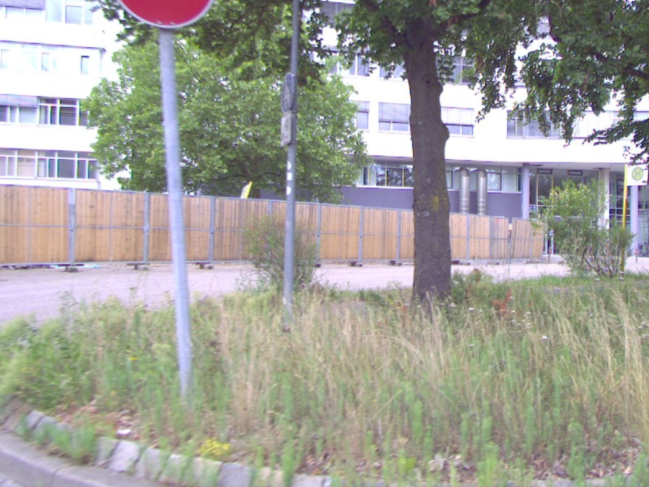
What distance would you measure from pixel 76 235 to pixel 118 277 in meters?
2.26

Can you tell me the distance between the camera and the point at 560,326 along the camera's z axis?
6.29m

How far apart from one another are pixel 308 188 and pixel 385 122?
745 inches

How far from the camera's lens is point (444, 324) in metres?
6.89

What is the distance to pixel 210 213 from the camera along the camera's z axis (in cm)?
1975

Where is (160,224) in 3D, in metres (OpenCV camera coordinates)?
(-4.76, -0.56, 18.94)

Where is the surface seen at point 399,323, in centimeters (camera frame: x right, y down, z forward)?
(89, 90, 720)

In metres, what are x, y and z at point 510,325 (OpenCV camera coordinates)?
(2.00, 0.85, 6.46)

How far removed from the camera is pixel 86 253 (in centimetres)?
1777

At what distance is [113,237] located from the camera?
18.2 m

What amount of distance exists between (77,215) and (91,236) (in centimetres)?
63

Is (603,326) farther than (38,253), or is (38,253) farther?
(38,253)

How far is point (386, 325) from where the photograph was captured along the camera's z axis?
6829 mm

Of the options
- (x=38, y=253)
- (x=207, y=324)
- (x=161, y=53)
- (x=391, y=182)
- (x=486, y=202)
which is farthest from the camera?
(x=391, y=182)

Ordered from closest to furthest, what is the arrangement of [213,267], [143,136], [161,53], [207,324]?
[161,53] < [207,324] < [213,267] < [143,136]

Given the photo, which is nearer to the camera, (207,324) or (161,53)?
(161,53)

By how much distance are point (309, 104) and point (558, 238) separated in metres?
16.4

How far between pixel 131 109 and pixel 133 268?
1152cm

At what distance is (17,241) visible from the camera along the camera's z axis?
16.8 meters

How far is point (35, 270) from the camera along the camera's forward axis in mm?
17984

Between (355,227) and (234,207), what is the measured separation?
504 centimetres

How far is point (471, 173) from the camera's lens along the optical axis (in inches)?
1746
